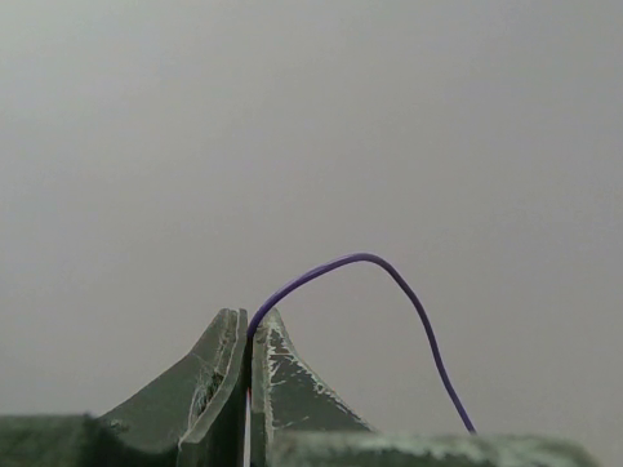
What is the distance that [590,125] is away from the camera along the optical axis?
0.581 meters

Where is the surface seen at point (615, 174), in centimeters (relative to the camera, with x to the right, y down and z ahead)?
(31.6, -6.1, 59.1)

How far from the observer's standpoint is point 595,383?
2.041 feet

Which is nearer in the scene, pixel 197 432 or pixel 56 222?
pixel 197 432

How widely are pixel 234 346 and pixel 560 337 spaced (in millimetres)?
582

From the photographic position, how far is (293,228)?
0.574m

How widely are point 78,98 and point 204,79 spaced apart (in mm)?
128

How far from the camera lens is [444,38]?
0.557 metres

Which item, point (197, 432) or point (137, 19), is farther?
point (137, 19)

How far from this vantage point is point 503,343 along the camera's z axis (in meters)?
0.609

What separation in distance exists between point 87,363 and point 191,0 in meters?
0.390

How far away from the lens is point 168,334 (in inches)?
22.97

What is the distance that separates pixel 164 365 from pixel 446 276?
314 millimetres

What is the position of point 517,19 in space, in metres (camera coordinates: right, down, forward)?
(0.205, -0.213, 0.559)

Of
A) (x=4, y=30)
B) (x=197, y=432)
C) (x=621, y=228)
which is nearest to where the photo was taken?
(x=197, y=432)

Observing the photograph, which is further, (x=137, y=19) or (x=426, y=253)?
(x=426, y=253)

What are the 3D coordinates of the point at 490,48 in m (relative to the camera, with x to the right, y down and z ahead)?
(0.179, -0.186, 0.562)

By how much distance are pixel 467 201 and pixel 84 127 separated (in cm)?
39.8

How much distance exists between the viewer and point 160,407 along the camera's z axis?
0.079m

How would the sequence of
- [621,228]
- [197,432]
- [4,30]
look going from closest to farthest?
[197,432] < [4,30] < [621,228]

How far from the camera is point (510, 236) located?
592 mm

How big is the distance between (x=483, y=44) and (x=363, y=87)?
127 mm

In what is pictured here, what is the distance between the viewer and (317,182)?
0.569 meters
